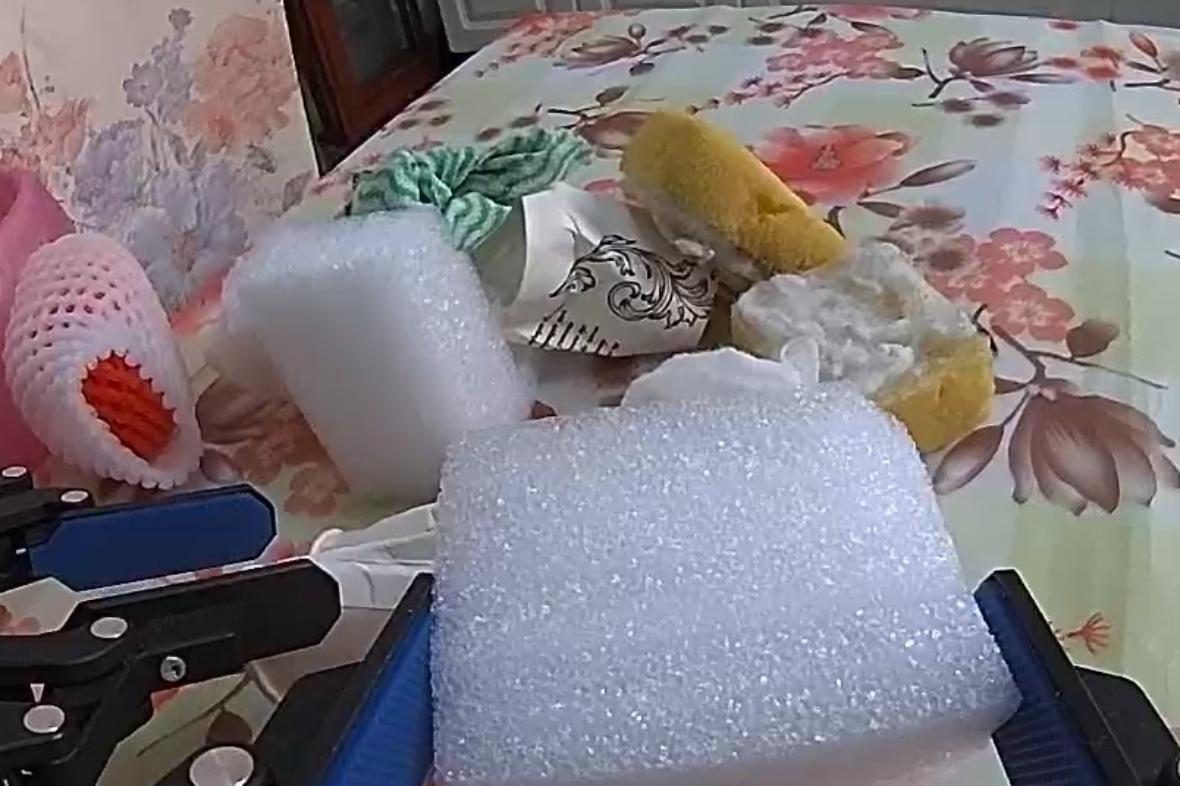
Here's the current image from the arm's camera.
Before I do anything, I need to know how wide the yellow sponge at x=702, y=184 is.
0.030 m.
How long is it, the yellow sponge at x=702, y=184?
0.063 m.
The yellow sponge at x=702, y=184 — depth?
0.254 m.
